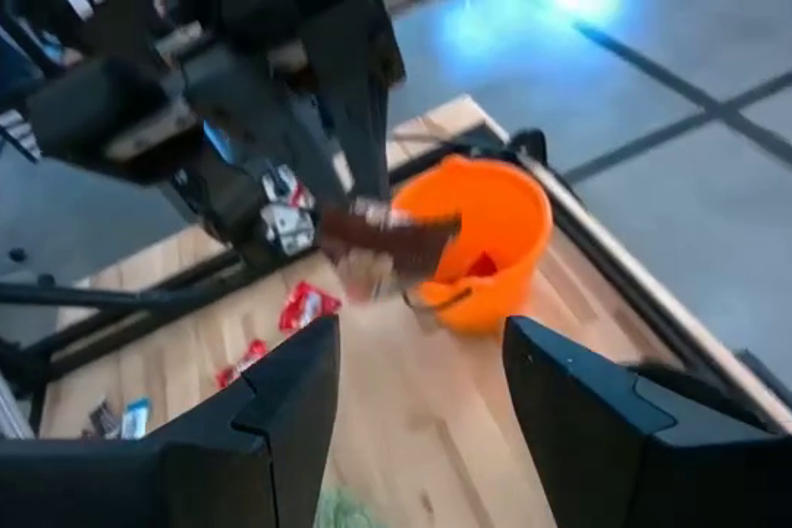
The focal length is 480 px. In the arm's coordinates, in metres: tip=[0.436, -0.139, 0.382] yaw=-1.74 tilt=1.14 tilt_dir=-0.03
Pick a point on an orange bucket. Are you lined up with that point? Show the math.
Orange bucket: at (481, 189)
Going straight down, the gripper lands: below the picture
Offset right in the picture ≈ 0.018 m
Offset up in the picture ≈ 0.353 m
Picture right, in the arm's axes = (cos(yaw), sin(yaw)) = (cos(-1.74), sin(-1.74)) = (-0.168, -0.986)
Picture up, in the arm's axes = (-sin(yaw), cos(yaw)) = (0.986, -0.168)
Move = offset right × picture right + offset up × picture up = 0.018 × (-0.168, -0.986) + 0.353 × (0.986, -0.168) = (0.345, -0.077) m
New position = tip + move = (0.436, -0.139) + (0.345, -0.077) = (0.781, -0.216) m
Distance to move = √(0.345² + (-0.077)²) = 0.353 m
Lined up (within 0.02 m)? 0.353 ≥ 0.02, so no
